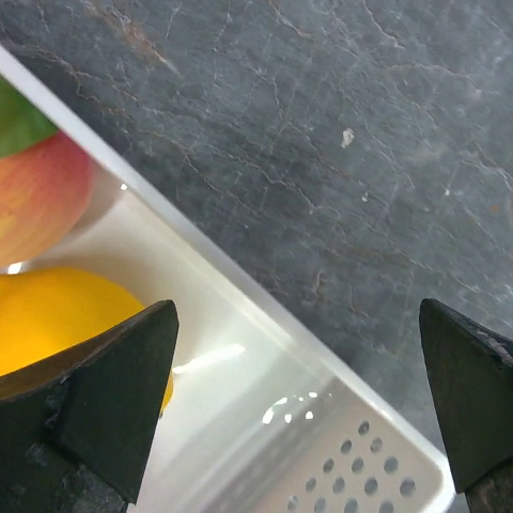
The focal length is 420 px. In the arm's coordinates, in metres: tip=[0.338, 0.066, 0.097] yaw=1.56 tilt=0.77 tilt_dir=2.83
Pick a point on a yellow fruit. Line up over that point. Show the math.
Yellow fruit: pixel (33, 314)
Going straight down, the gripper lands at: (256, 269)
Gap right in the image ≈ -0.094 m
Gap up in the image ≈ -0.004 m
Image right, in the arm's axes = (cos(yaw), sin(yaw)) = (cos(1.56), sin(1.56)) = (0.011, 1.000)
Image up, in the arm's axes = (-sin(yaw), cos(yaw)) = (-1.000, 0.011)
Move = gap right · image right + gap up · image up = -0.094 · (0.011, 1.000) + (-0.004) · (-1.000, 0.011) = (0.003, -0.094) m
Goal = tip + move = (0.338, 0.066) + (0.003, -0.094) = (0.341, -0.028) m
Distance to move = √(0.003² + (-0.094)²) = 0.094 m
Already lined up (within 0.02 m)? 0.094 ≥ 0.02, so no
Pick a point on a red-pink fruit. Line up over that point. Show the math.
Red-pink fruit: pixel (19, 202)
Going straight down, the gripper lands at: (256, 269)
Gap right in the image ≈ -0.086 m
Gap up in the image ≈ 0.039 m
Image right, in the arm's axes = (cos(yaw), sin(yaw)) = (cos(1.56), sin(1.56)) = (0.011, 1.000)
Image up, in the arm's axes = (-sin(yaw), cos(yaw)) = (-1.000, 0.011)
Move = gap right · image right + gap up · image up = -0.086 · (0.011, 1.000) + 0.039 · (-1.000, 0.011) = (-0.040, -0.086) m
Goal = tip + move = (0.338, 0.066) + (-0.040, -0.086) = (0.298, -0.020) m
Distance to move = √((-0.040)² + (-0.086)²) = 0.095 m
Already lined up (within 0.02 m)? 0.095 ≥ 0.02, so no
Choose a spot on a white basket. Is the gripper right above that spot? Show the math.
White basket: pixel (270, 428)
Going straight down, the gripper lands at: (256, 269)
Gap right in the image ≈ 0.007 m
Gap up in the image ≈ -0.097 m
Image right, in the arm's axes = (cos(yaw), sin(yaw)) = (cos(1.56), sin(1.56)) = (0.011, 1.000)
Image up, in the arm's axes = (-sin(yaw), cos(yaw)) = (-1.000, 0.011)
Move = gap right · image right + gap up · image up = 0.007 · (0.011, 1.000) + (-0.097) · (-1.000, 0.011) = (0.097, 0.006) m
Goal = tip + move = (0.338, 0.066) + (0.097, 0.006) = (0.435, 0.072) m
Distance to move = √(0.097² + 0.006²) = 0.097 m
Lined up (within 0.02 m)? 0.097 ≥ 0.02, so no
